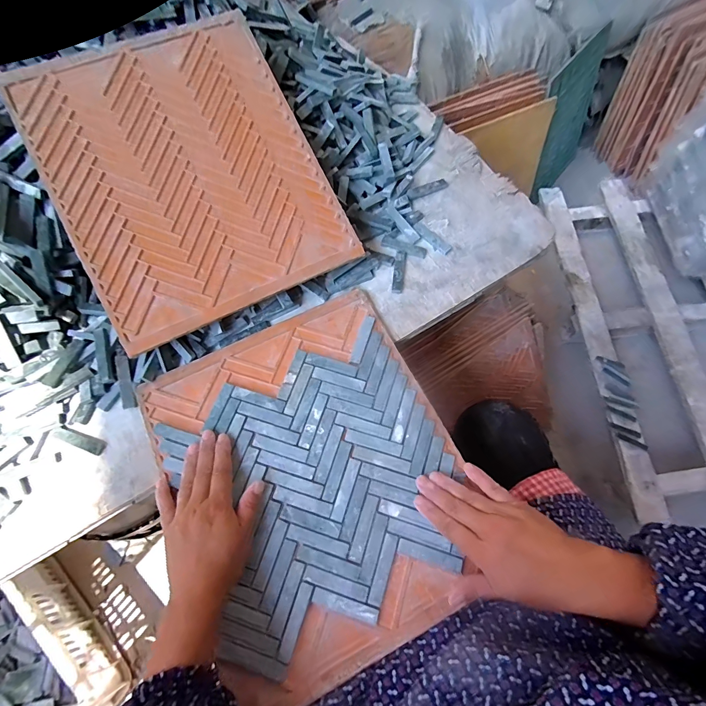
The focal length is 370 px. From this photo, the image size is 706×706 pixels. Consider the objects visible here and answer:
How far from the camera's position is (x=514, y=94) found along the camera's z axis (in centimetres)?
84.2

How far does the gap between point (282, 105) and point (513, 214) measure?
0.340 m

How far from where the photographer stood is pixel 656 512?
700 millimetres

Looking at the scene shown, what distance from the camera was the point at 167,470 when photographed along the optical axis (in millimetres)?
407

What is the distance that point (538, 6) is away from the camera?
84.8 cm

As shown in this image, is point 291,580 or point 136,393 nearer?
point 291,580

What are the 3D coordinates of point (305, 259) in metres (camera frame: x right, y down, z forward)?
(-0.058, -0.114, 0.462)

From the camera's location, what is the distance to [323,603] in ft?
1.154

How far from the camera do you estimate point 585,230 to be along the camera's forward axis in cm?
108.2

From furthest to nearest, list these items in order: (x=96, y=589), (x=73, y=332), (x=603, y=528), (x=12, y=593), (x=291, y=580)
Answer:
(x=96, y=589) > (x=12, y=593) > (x=73, y=332) > (x=603, y=528) > (x=291, y=580)

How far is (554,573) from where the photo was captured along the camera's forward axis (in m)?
0.295

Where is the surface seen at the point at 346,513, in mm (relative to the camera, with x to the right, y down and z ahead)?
(-7, 170, 380)

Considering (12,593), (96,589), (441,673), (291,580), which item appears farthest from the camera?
(96,589)

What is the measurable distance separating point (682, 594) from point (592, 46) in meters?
1.197

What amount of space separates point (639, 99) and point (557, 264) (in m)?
0.516

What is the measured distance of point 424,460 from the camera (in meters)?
0.393

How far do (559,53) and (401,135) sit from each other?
637 millimetres

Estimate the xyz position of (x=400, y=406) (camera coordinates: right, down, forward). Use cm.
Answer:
(5.5, 6.3, 42.0)

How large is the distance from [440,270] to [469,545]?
0.335 meters

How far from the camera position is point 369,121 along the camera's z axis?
0.555m

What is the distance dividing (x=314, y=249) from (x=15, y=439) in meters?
0.405

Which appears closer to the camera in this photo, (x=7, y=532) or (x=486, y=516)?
(x=486, y=516)

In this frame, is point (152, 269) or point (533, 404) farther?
point (533, 404)
